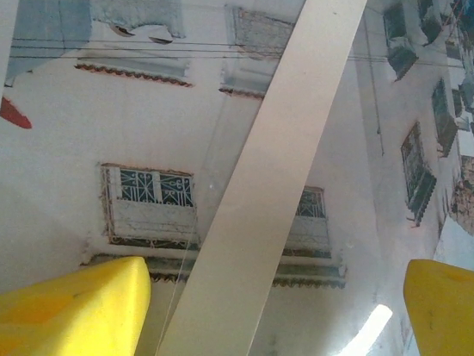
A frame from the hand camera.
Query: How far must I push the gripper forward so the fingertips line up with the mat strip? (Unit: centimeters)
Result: 4.0 cm
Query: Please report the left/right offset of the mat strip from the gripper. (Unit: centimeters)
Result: 0.2 cm to the right
